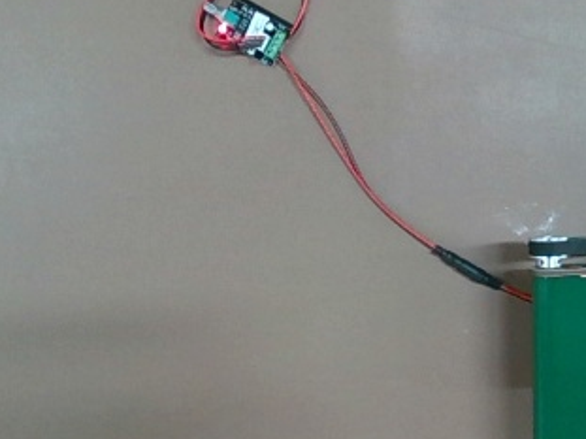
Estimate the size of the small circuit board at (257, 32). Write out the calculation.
Actual span ≈ 5.1 cm
Edges: (222, 13), (281, 46)
Span in pixels = sqrt((281 - 222)^2 + (46 - 13)^2) = 68 px
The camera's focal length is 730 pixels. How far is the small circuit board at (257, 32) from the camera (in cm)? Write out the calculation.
Depth = focal length * actual span / span in pixels = 730 * 5.1 / 68 = 54.7 cm
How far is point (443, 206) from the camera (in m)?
0.570
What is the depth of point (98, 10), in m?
0.555
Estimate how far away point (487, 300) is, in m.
0.580
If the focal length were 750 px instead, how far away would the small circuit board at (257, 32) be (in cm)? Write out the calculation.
Depth = focal length * actual span / span in pixels = 750 * 5.1 / 68 = 56.2 cm
